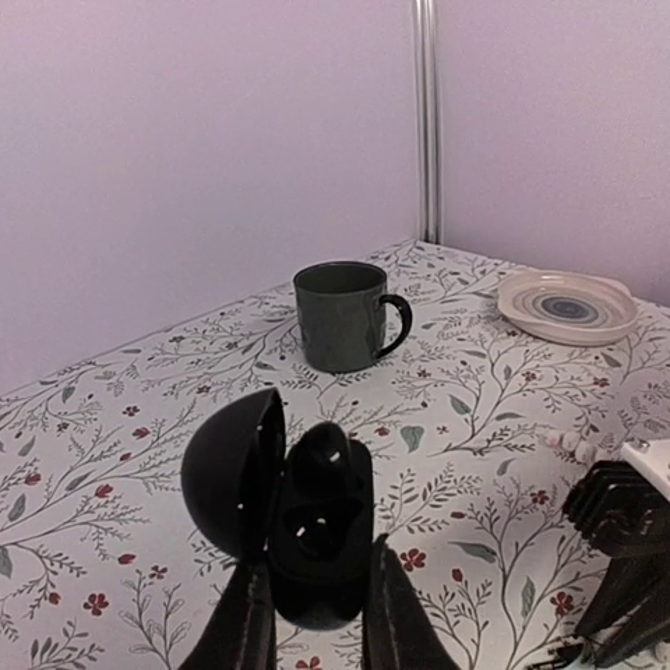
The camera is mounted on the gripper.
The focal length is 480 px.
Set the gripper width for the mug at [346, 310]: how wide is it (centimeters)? 10.7
